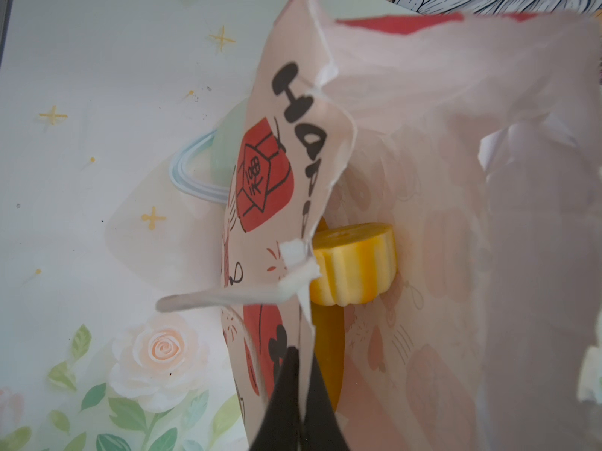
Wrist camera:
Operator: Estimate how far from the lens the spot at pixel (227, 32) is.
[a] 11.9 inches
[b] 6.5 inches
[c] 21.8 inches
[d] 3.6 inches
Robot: [a]
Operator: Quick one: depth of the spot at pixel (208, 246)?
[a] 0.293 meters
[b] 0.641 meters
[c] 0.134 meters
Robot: [a]
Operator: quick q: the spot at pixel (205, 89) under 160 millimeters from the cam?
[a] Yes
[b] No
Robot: [b]
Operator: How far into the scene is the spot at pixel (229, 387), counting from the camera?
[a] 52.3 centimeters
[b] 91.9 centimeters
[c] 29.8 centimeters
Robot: [c]
